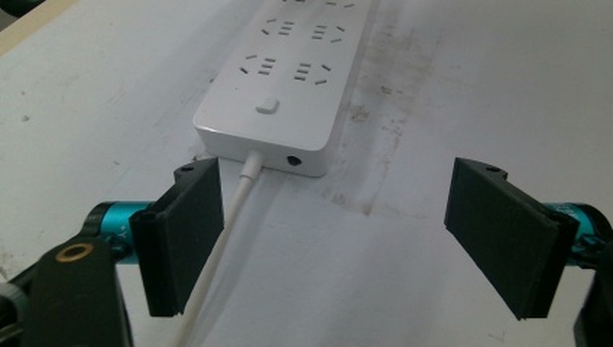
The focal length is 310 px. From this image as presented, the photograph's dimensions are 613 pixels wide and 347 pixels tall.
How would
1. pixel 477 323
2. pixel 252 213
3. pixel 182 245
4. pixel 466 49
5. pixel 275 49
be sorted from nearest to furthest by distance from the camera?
pixel 182 245, pixel 477 323, pixel 252 213, pixel 275 49, pixel 466 49

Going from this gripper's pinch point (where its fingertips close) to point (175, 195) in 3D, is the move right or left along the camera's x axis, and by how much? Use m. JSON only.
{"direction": "left", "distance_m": 0.042}

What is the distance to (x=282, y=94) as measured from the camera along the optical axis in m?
0.199

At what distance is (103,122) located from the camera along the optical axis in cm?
24.0

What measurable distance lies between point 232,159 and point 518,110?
0.201m

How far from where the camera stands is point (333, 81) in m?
0.202

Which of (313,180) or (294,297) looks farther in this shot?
(313,180)

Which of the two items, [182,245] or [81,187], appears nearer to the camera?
[182,245]

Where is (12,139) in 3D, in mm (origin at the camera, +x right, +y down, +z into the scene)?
(-225, -26, 238)

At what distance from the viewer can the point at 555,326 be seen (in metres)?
0.150

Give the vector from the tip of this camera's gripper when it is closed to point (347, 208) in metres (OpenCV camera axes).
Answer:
(0.015, 0.014, 0.075)

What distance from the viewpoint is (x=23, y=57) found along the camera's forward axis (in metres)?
0.289

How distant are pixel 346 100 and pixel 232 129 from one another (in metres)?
0.079

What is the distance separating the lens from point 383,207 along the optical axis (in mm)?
187

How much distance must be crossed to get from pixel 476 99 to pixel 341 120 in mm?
102

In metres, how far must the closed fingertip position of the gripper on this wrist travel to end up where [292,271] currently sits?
0.076

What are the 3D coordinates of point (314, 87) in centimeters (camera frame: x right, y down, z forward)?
(0.5, -5.5, 20.1)

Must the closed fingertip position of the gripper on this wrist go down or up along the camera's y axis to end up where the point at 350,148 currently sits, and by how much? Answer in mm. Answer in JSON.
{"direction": "up", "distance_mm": 24}

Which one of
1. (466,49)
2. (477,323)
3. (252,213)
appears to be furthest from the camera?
(466,49)

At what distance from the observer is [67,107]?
25.1 cm

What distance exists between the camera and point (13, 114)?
252mm

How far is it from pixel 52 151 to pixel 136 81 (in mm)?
82

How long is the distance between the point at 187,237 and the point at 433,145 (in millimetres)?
174

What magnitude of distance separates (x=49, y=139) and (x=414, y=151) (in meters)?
0.267

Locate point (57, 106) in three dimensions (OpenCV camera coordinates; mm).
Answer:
(-203, -55, 253)

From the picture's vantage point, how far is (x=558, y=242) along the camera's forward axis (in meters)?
0.066

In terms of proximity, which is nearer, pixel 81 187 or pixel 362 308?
pixel 362 308
